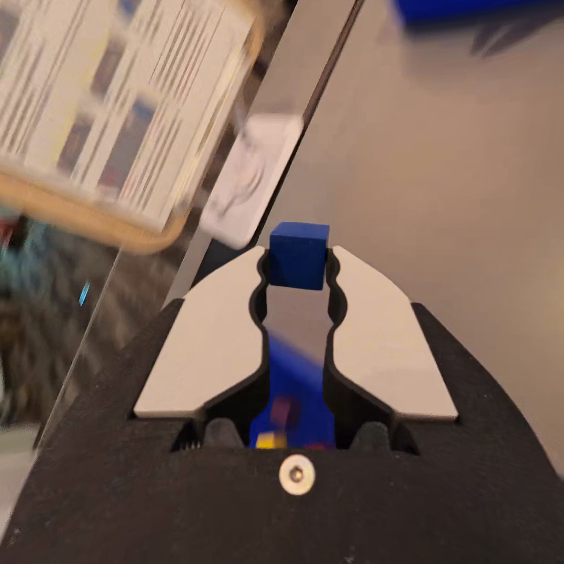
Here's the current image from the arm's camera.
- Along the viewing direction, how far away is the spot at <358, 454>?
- Somewhere near 53 millimetres.
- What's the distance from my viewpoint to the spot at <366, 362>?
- 74 millimetres from the camera.
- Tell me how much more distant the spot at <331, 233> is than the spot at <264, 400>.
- 312 millimetres.
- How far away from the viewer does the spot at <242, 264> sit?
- The depth is 113 millimetres.
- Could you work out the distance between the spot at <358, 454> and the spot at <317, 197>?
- Straight line: 398 millimetres.
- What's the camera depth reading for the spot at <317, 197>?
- Maybe 418 millimetres.
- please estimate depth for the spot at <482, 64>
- The spot at <482, 64> sits about 306 millimetres away.
